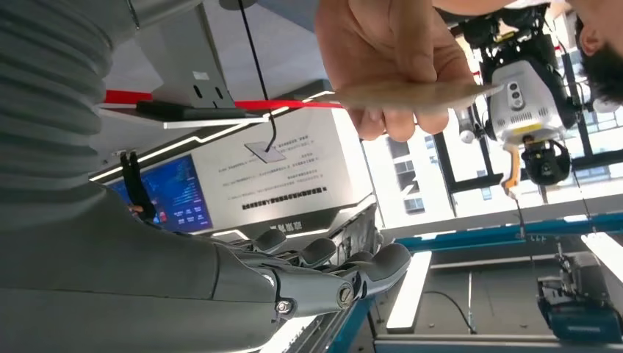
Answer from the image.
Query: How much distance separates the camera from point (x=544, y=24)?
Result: I'd estimate 1.37 m.
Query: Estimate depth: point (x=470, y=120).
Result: I'd estimate 1.59 m.
